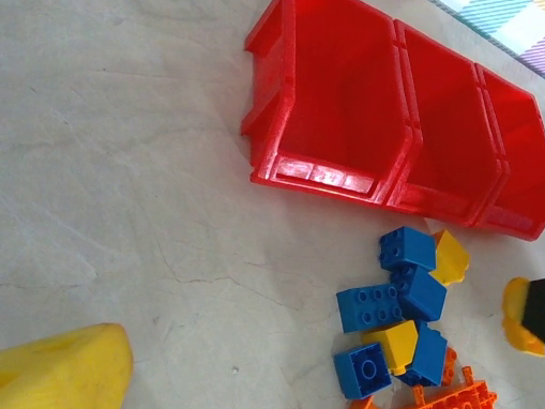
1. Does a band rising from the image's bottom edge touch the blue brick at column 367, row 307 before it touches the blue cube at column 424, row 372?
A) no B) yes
A
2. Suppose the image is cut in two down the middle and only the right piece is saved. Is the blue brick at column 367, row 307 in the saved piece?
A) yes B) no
A
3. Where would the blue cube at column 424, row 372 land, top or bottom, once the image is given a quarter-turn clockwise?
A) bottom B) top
A
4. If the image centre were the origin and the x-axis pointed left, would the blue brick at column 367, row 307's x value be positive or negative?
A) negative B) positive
A
